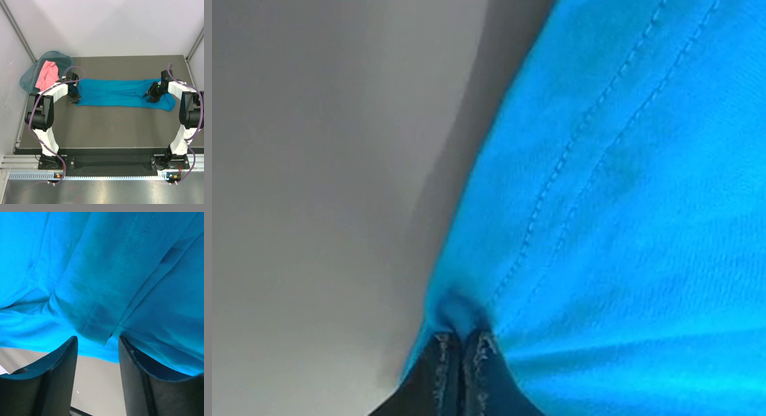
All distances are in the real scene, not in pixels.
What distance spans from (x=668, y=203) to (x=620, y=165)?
0.042ft

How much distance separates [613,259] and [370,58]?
61mm

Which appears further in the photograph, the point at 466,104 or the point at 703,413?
the point at 703,413

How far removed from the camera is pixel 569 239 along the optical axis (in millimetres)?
139

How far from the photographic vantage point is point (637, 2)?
124 mm

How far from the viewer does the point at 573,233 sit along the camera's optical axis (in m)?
0.139

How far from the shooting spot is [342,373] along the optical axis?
0.154m

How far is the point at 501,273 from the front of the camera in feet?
0.465

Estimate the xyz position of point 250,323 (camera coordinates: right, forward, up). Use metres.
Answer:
(-0.051, 0.145, -0.025)

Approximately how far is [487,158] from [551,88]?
0.057ft

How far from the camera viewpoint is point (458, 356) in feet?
0.425

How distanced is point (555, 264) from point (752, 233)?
4.0cm

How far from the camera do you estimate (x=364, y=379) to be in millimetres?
156

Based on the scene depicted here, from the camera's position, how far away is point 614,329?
0.147m

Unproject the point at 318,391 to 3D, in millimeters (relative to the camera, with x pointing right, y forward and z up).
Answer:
(-39, 155, -42)

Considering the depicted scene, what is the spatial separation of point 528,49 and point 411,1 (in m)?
0.022

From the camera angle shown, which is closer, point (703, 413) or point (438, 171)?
point (438, 171)

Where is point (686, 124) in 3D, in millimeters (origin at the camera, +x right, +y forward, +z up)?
(36, 132, 15)

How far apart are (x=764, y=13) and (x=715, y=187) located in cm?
3.2

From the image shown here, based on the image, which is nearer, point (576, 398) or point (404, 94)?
point (404, 94)

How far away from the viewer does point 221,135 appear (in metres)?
0.127
